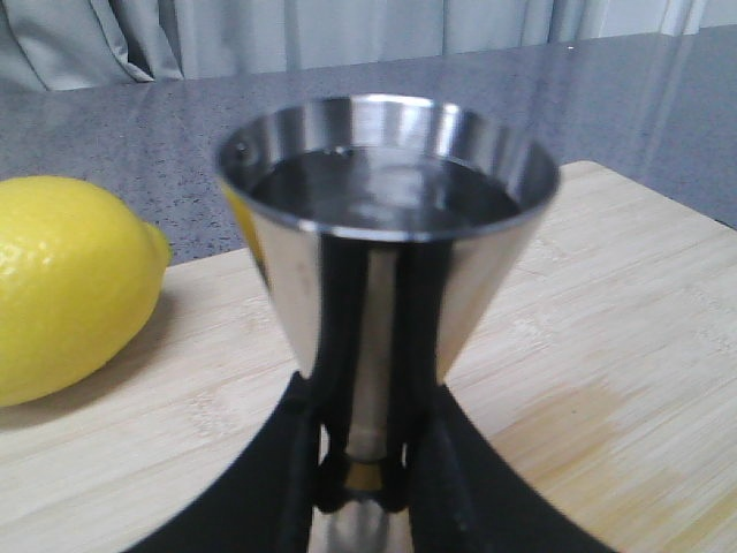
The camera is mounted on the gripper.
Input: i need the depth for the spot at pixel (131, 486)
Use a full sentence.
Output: The spot at pixel (131, 486) lies at roughly 0.161 meters from the camera.
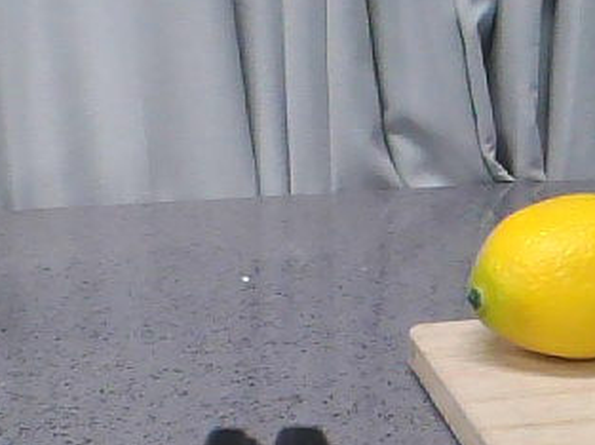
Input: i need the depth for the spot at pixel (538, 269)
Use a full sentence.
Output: The spot at pixel (538, 269) lies at roughly 0.355 meters from the camera.
